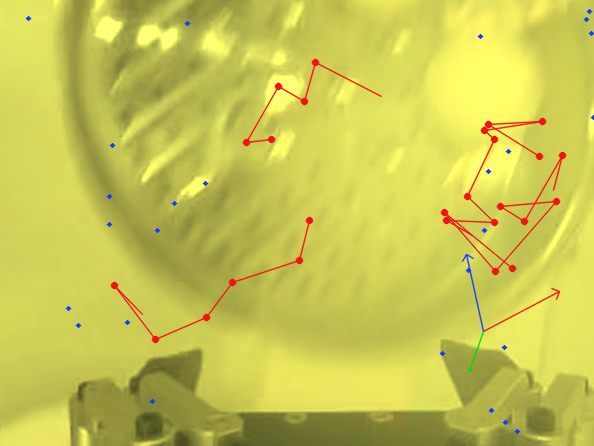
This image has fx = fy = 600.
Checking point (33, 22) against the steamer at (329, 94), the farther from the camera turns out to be point (33, 22).
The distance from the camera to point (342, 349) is 29.1 cm.
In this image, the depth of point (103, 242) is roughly 45.3 cm.
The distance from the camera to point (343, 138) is 35.9 cm.
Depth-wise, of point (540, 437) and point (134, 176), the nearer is point (540, 437).
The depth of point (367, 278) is 35.7 cm.
